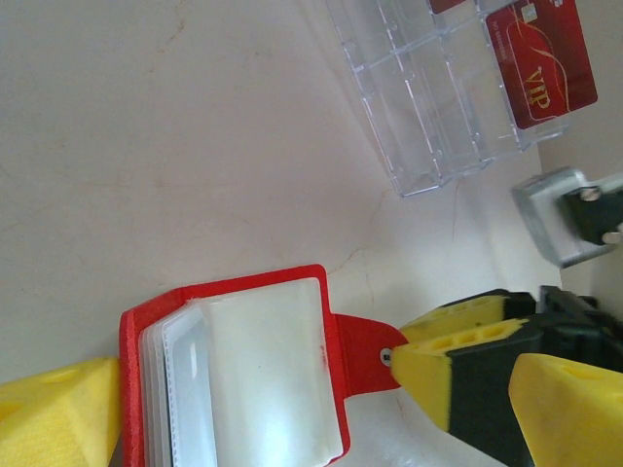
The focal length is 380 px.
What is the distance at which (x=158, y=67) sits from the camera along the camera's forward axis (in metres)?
0.17

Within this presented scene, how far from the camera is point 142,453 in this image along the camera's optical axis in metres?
0.10

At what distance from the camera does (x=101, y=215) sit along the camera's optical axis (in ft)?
0.48

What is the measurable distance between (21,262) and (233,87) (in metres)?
0.12

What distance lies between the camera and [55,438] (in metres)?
0.07

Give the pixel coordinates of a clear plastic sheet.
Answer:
(428, 108)

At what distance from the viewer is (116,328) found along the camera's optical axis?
14.4 cm

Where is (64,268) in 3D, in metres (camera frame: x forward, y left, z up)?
(0.135, 0.088, -0.013)

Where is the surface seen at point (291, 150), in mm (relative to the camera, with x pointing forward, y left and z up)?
(218, 12, 47)

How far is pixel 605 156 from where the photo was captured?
1.878 feet

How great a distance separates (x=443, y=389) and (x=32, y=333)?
0.517 feet

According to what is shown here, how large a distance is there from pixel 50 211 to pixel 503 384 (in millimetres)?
186

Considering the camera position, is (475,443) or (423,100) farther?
(423,100)

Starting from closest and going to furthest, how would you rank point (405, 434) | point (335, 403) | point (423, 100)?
point (335, 403) < point (405, 434) < point (423, 100)

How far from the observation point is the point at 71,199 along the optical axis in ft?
0.46

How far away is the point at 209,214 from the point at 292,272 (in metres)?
0.06

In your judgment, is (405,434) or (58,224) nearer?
(58,224)

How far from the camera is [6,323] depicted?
0.12m
